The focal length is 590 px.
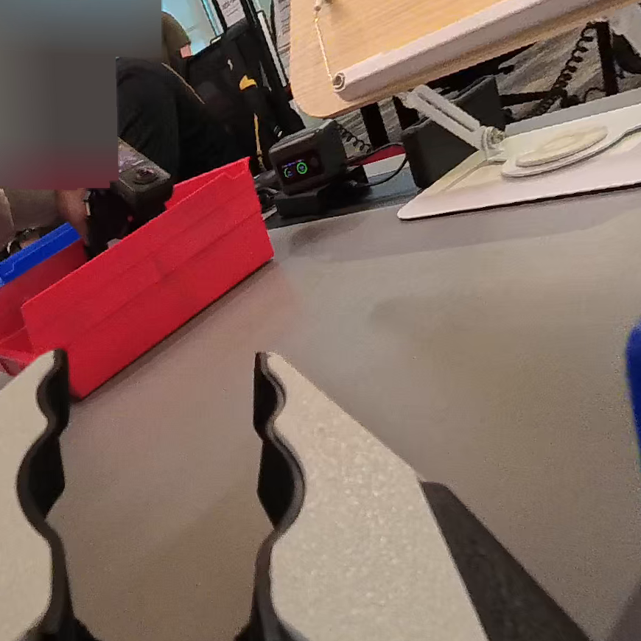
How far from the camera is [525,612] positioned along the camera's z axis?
0.076 m

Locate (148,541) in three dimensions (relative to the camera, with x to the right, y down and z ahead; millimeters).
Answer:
(-89, 116, 285)

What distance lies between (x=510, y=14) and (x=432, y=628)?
1.406ft

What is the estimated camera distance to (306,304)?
1.664 feet

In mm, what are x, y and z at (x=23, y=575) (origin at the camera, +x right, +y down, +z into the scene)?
(-38, 33, 65)

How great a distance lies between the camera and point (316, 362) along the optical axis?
405 mm

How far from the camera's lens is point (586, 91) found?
10.232ft

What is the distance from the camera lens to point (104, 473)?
1.202 ft

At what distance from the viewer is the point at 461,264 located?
1.520ft

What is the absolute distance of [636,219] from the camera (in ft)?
1.401

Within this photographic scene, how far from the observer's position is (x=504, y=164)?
59.5cm

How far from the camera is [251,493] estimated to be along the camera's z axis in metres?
0.295

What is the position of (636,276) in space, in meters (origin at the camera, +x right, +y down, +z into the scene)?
(0.152, -0.016, 0.364)
